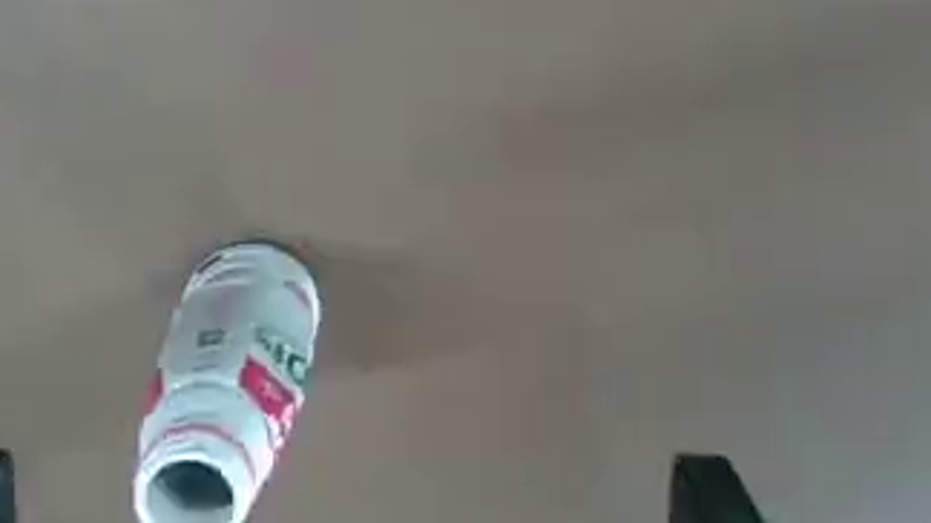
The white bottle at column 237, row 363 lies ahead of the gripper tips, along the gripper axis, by 25 cm.
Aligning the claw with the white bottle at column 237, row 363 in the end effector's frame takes 6 cm left and 8 cm down.
